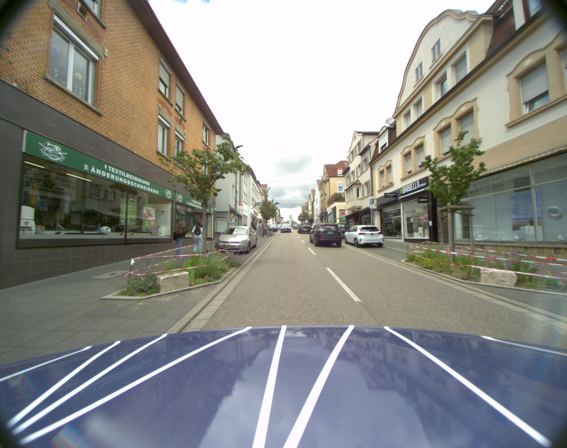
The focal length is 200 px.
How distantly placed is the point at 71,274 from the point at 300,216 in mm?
67317

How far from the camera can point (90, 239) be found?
7.63m

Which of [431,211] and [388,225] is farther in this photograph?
[388,225]

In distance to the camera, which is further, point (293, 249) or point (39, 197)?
point (293, 249)

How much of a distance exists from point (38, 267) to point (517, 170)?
16217mm

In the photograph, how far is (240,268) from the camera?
24.2 feet

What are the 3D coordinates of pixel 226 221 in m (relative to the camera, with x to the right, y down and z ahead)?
(-6.09, -0.55, 21.03)

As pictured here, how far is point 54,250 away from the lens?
5.48m

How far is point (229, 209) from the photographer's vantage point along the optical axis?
2142 centimetres

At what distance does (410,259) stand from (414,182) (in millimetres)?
8870

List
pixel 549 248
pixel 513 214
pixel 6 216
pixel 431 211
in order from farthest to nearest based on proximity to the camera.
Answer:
pixel 431 211, pixel 513 214, pixel 549 248, pixel 6 216

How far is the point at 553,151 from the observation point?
6.75m

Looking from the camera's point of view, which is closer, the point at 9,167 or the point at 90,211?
the point at 9,167

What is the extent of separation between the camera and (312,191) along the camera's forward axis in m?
72.7

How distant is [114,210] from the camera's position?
8901 millimetres

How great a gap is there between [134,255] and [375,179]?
20.7 m

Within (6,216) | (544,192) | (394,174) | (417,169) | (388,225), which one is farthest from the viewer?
(388,225)

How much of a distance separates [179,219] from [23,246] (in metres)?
8.74

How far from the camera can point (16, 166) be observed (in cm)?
476

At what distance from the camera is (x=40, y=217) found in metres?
6.82

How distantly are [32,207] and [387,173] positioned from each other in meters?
21.4

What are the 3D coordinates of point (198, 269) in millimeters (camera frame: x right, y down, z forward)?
(-2287, 1152, 5305)

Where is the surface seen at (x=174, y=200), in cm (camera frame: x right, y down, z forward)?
(-623, -143, 1129)
